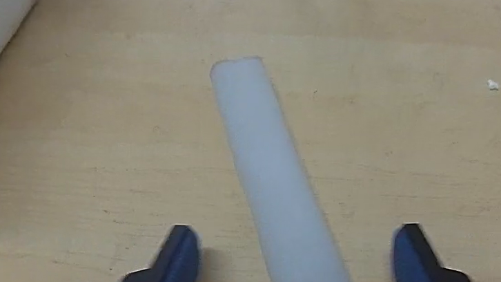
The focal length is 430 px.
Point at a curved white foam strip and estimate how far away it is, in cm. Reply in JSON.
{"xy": [308, 273], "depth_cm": 12.2}
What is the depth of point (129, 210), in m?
0.14
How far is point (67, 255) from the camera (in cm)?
12.8
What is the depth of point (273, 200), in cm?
13.8
